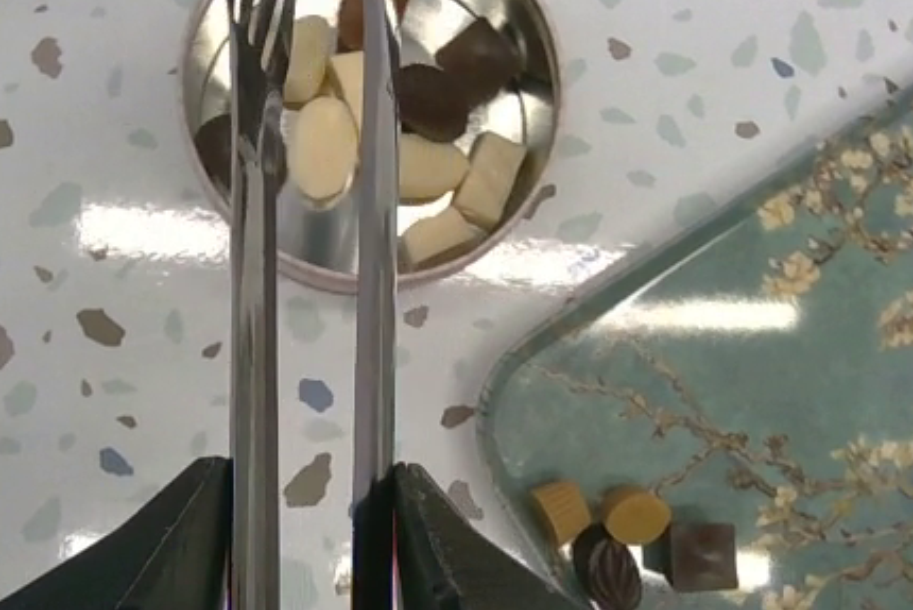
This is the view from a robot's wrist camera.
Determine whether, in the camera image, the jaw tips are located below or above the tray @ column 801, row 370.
Below
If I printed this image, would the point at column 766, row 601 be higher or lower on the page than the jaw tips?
Lower
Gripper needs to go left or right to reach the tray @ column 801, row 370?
Right
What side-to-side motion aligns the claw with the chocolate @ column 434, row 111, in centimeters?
Right 4.0 centimeters
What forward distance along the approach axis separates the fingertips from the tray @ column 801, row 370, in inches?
About 5.5 inches
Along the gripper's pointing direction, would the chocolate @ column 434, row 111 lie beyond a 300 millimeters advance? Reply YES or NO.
NO
